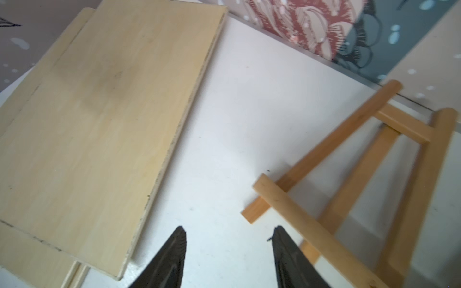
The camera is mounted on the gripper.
1. camera to the board near (88, 140) distance pls
A. 0.126 meters
B. 0.369 meters
C. 0.180 meters
D. 0.258 meters
D. 0.258 meters
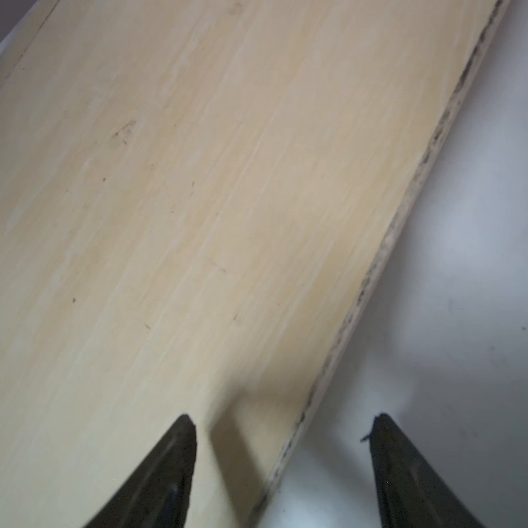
2. camera to the board near (125, 255) distance pls
A. 0.019 meters
B. 0.037 meters
C. 0.070 meters
D. 0.132 meters
D. 0.132 meters
